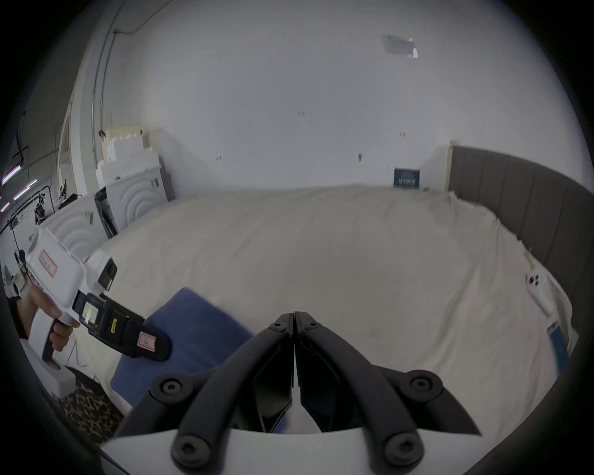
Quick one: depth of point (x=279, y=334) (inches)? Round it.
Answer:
3 inches
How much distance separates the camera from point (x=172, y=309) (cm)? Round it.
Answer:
27 centimetres
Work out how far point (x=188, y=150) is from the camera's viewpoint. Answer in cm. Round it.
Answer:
115 centimetres
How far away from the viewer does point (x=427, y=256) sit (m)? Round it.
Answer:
0.34 metres
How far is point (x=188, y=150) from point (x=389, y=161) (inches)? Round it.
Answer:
59 inches
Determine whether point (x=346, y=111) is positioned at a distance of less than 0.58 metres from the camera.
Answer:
no
